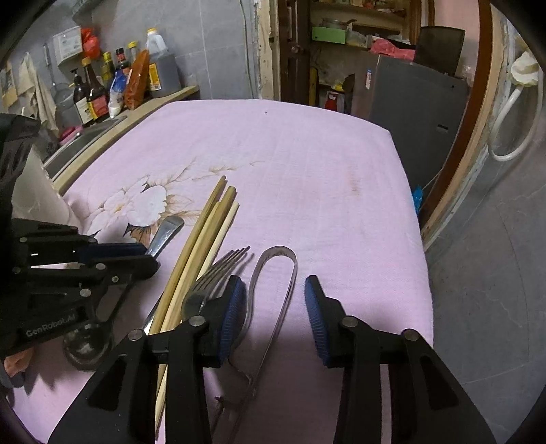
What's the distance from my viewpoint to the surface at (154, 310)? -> 11.8 cm
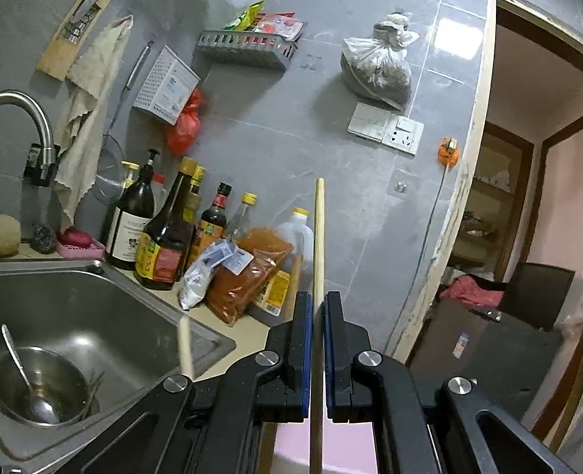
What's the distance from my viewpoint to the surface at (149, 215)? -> 57.5 cm
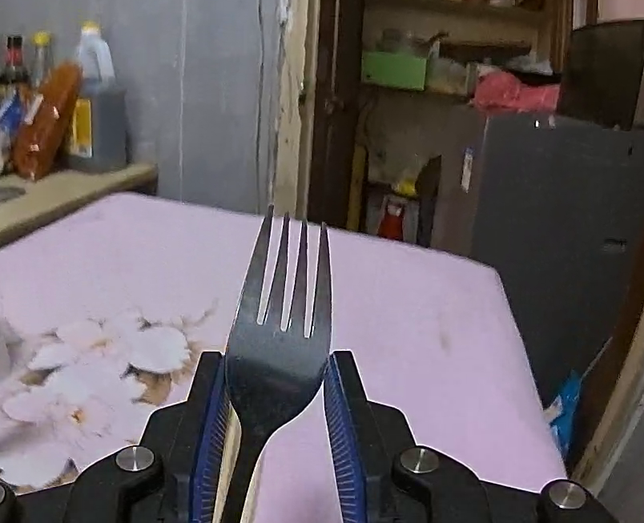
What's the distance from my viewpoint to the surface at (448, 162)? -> 139.9 cm
